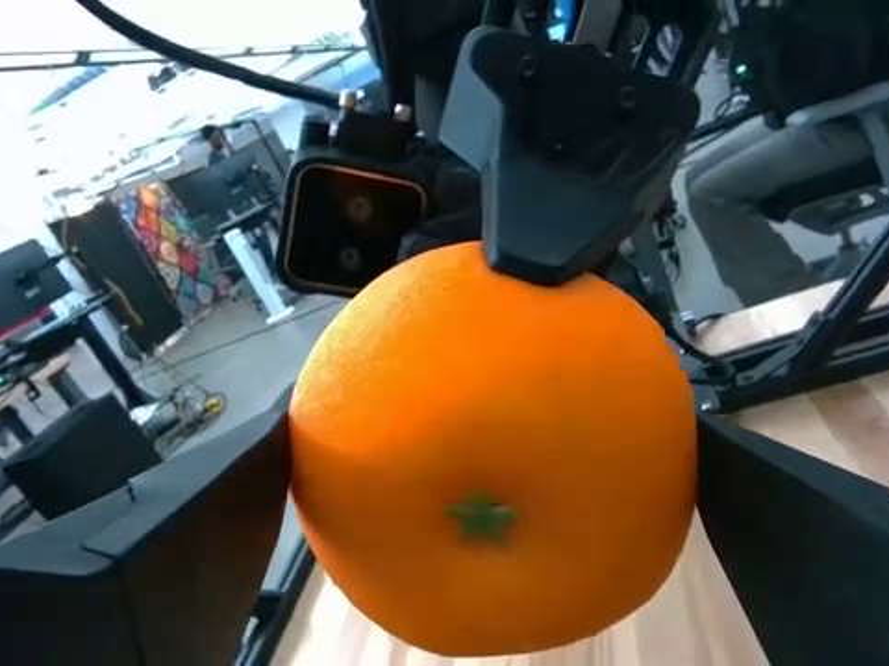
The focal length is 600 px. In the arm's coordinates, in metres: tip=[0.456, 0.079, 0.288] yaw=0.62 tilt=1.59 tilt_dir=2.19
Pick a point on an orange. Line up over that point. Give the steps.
Orange: at (493, 443)
Spot straight below the gripper: (501, 442)
Gap right in the image ≈ 0.001 m
Gap up in the image ≈ -0.018 m
Image right, in the arm's axes = (cos(yaw), sin(yaw)) = (cos(0.62), sin(0.62)) = (0.814, 0.581)
Image up, in the arm's axes = (-sin(yaw), cos(yaw)) = (-0.581, 0.814)
Move = gap right · image right + gap up · image up = 0.001 · (0.814, 0.581) + (-0.018) · (-0.581, 0.814) = (0.011, -0.014) m
New position = tip + move = (0.456, 0.079) + (0.011, -0.014) = (0.467, 0.065) m
Distance to move = √(0.011² + (-0.014)²) = 0.018 m
Already lined up (within 0.02 m)? 0.018 < 0.02, so yes
